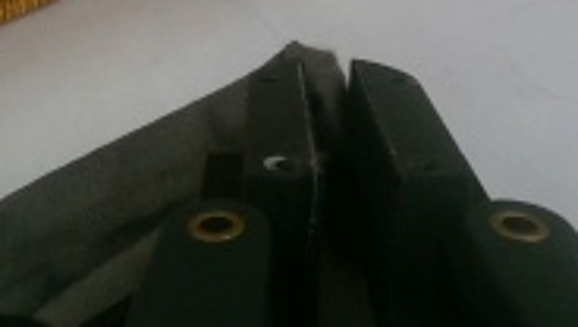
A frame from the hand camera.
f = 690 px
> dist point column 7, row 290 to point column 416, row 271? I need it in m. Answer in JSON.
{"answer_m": 0.062}
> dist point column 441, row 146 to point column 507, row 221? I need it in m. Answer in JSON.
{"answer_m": 0.014}
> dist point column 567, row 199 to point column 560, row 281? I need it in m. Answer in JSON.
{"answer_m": 0.153}
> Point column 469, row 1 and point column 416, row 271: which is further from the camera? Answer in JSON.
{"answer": "point column 469, row 1"}
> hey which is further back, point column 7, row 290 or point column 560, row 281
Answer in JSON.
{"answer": "point column 7, row 290"}
